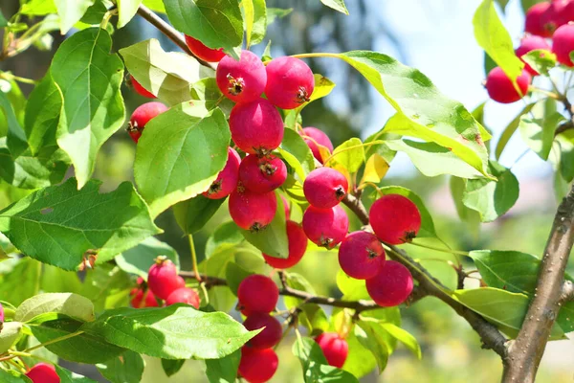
The ripe red fruit at (x=256, y=126) lies at roughly thirty-nine centimetres from the camera.
The green leaf at (x=172, y=331) has a depth from the camera of thirty-eight centimetres.
Depth-wise, of the surface at (x=133, y=188) and the surface at (x=501, y=264), the nearer is the surface at (x=133, y=188).
Looking through the camera, the surface at (x=243, y=73) is about thirty-nine centimetres away.
The surface at (x=234, y=171) sits forty-one centimetres from the camera.
The ripe red fruit at (x=256, y=126) and the surface at (x=133, y=188) are six centimetres apart.
